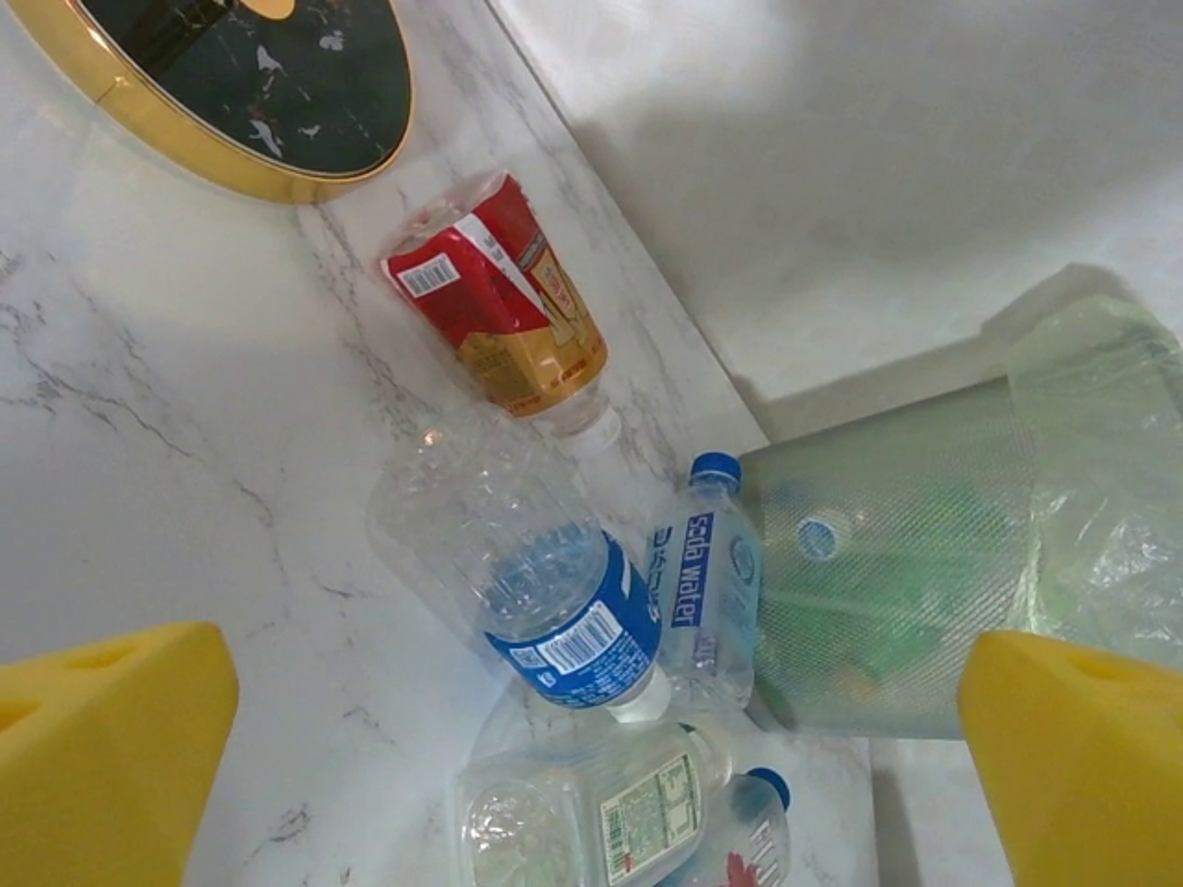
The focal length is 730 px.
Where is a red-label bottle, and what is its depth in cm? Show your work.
Position in the image: (500, 315)
Edge pixels: (440, 208), (553, 406)
Apparent span = √((553 - 440)² + (406 - 208)²) = 228 px
Physical span ≈ 9.2 cm
Distance from the camera = focal length · physical span / apparent span = 730 · 9.2 / 228 = 29.5 cm
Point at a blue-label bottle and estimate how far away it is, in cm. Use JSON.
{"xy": [536, 592], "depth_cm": 28.2}
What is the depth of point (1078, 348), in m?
0.423
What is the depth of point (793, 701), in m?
0.479
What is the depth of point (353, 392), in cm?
27.2
